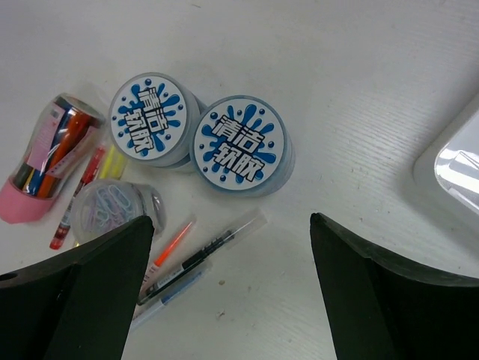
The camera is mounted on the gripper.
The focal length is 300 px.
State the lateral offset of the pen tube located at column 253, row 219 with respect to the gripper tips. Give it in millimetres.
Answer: Maybe 16 mm right.
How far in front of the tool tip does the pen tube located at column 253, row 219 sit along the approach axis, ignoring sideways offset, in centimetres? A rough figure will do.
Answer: Roughly 6 cm.
